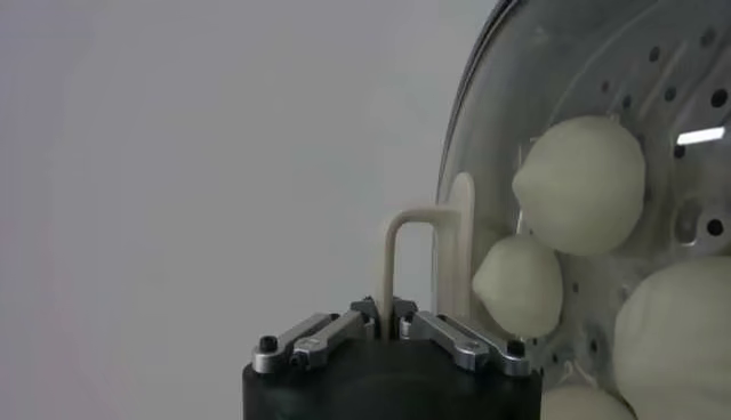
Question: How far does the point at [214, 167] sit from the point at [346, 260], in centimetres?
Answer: roughly 22.0 cm

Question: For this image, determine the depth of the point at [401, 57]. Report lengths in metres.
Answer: The camera is 0.482 m from the point at [401, 57].

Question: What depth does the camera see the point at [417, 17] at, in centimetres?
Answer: I'd say 48.2 cm.

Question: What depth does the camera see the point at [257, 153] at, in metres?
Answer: Its depth is about 0.508 m.

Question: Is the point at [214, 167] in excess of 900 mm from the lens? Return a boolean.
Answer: false

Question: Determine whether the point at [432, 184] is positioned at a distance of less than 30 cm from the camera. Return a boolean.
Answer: false

